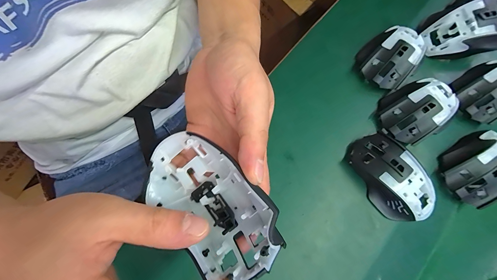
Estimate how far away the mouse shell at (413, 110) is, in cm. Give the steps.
Edges: (382, 131), (455, 94)
Actual size ≈ 10.7 cm
Size in pixels = √((455 − 382)² + (131 − 94)²) = 82 px
Focal length ≈ 240 px
Distance = focal length × actual size ÷ size in pixels = 240 × 10.7 ÷ 82 = 31.3 cm
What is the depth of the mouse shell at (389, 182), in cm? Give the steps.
Edges: (366, 136), (422, 220)
Actual size ≈ 12.4 cm
Size in pixels = √((422 − 366)² + (220 − 136)²) = 101 px
Distance = focal length × actual size ÷ size in pixels = 240 × 12.4 ÷ 101 = 29.5 cm
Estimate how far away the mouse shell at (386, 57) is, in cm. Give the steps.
Edges: (415, 30), (366, 80)
Actual size ≈ 10.0 cm
Size in pixels = √((415 − 366)² + (80 − 30)²) = 70 px
Distance = focal length × actual size ÷ size in pixels = 240 × 10.0 ÷ 70 = 34.3 cm
